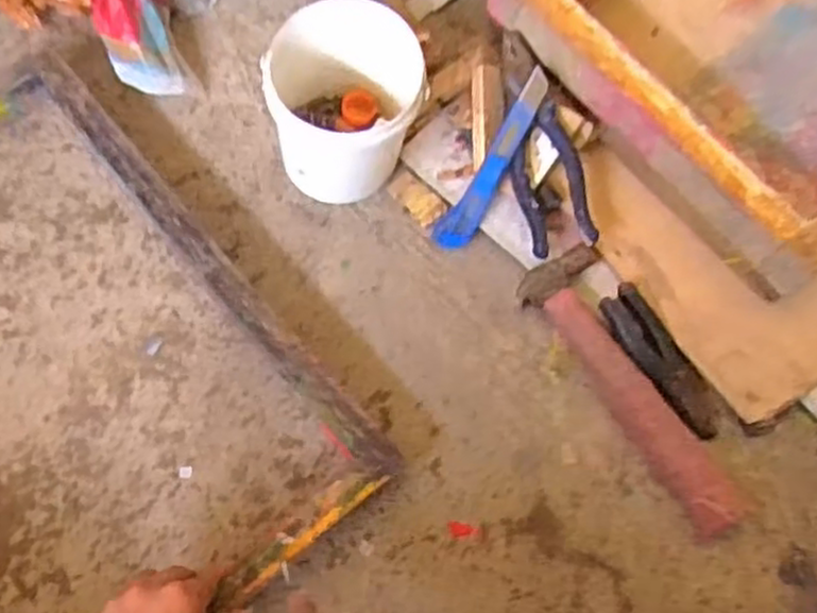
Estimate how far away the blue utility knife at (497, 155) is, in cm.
69.2
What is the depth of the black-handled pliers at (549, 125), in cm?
68.5
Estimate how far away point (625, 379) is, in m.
0.646
